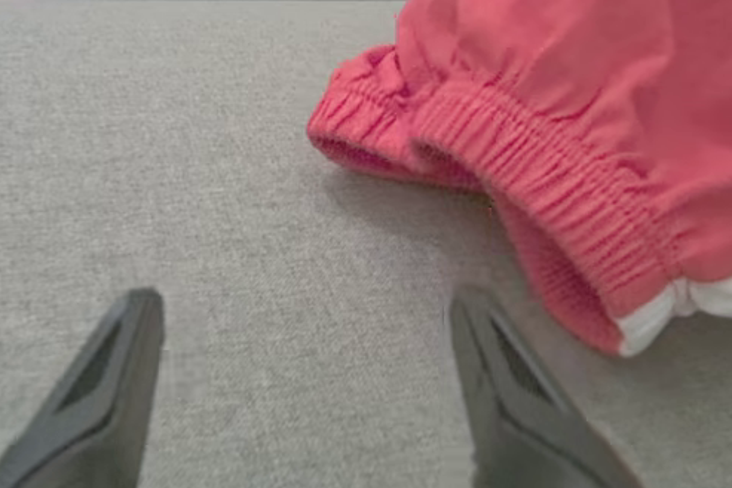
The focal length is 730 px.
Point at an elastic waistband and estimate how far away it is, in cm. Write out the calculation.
Location: (541, 192)
Edges: (411, 104), (665, 287)
Size in pixels = sqrt((665 - 411)^2 + (287 - 104)^2) = 313 px
Physical size: about 7.1 cm
Depth = focal length * physical size / size in pixels = 730 * 7.1 / 313 = 16.6 cm
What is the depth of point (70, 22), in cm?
30.8
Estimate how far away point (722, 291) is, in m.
0.157
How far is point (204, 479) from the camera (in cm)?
14.0
